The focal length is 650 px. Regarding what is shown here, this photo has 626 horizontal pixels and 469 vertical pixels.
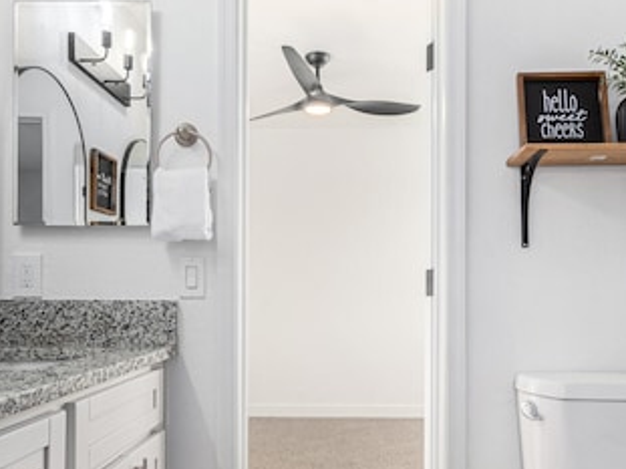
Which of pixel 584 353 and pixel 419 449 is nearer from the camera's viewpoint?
pixel 584 353

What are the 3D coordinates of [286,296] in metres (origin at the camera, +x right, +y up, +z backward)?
(-0.22, -0.51, -5.21)

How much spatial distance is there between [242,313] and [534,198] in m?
0.92

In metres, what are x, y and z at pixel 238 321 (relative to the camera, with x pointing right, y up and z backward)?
(-0.22, -0.26, -1.89)

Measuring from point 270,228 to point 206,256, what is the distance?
3.34 meters

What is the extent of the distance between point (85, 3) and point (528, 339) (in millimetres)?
1637

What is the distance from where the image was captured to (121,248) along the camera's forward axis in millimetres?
1907

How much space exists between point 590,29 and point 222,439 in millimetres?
1605

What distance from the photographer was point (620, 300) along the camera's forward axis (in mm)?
1908

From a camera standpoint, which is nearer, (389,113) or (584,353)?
(584,353)

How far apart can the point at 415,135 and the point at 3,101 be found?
3.79 meters

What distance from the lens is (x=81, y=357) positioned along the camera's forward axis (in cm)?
159

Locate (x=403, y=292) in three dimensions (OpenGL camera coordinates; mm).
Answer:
(713, -475, -5184)

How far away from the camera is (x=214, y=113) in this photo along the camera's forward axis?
192 centimetres

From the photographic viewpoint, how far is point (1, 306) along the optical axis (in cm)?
185

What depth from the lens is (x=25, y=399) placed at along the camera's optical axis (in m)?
0.94

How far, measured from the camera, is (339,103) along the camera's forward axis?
3872 millimetres

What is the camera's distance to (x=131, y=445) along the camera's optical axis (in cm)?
152

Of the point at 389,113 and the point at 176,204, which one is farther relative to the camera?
the point at 389,113

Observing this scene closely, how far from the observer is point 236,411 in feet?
6.15

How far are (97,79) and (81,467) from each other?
1168 mm
